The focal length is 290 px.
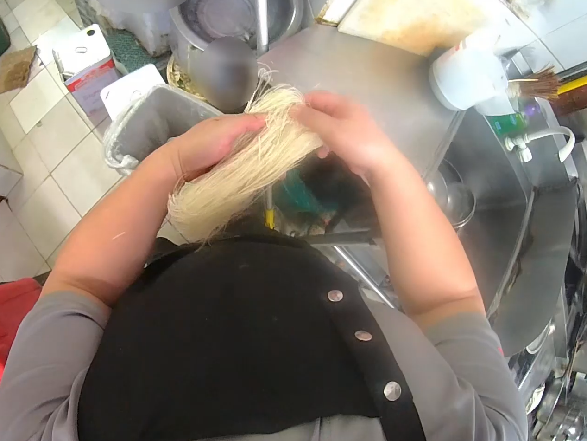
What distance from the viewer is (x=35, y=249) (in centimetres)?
95.8

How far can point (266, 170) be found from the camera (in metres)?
0.327

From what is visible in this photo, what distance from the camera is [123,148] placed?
65.8 centimetres

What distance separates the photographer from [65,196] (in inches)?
38.38

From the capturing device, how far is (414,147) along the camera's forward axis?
570 mm

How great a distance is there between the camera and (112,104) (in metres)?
0.804

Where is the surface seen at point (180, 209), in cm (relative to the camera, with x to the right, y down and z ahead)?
(-12.4, -1.1, 29.8)

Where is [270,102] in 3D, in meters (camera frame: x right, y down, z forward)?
(-0.025, -0.141, 0.322)

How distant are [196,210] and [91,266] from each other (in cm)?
13.8

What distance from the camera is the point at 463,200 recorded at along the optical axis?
34.96 inches

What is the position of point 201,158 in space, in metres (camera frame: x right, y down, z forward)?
(-0.103, -0.069, 0.303)

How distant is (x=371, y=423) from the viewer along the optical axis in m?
0.149

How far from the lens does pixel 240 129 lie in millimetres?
305

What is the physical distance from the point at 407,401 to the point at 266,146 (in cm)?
29.2
